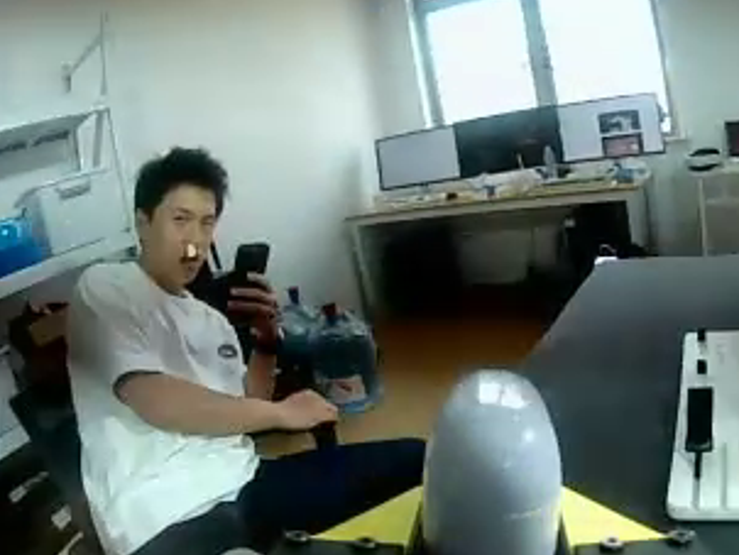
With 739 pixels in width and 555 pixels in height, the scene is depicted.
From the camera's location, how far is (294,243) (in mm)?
2869

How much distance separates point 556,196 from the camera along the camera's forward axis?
2.242 metres

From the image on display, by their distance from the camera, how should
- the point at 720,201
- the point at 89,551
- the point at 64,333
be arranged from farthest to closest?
the point at 720,201 → the point at 64,333 → the point at 89,551

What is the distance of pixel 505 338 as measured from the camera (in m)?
2.583

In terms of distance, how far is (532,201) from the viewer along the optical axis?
2.331 metres

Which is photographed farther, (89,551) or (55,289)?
(55,289)

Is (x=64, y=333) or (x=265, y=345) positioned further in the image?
(x=64, y=333)

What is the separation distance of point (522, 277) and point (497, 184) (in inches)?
33.74

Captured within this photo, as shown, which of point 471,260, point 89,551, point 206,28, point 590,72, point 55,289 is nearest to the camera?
point 89,551

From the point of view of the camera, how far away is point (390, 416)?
2.063m

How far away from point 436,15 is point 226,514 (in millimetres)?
3397

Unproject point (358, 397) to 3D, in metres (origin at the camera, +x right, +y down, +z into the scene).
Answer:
(-0.056, 0.507, 2.165)

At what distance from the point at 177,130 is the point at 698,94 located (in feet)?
9.113

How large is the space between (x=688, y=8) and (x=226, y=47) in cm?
258.1

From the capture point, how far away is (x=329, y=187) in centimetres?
309.0

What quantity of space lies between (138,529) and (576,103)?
8.883 ft

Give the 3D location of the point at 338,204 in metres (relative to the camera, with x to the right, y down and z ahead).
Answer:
(-0.194, -0.446, 3.141)

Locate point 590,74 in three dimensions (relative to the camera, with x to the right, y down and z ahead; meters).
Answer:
(1.299, -1.274, 2.777)

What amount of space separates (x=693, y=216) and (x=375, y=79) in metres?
2.278

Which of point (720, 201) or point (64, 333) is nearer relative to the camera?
point (64, 333)

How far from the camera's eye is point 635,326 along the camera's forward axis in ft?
1.890

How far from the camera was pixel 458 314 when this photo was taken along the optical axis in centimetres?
314.8

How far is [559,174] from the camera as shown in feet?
8.557
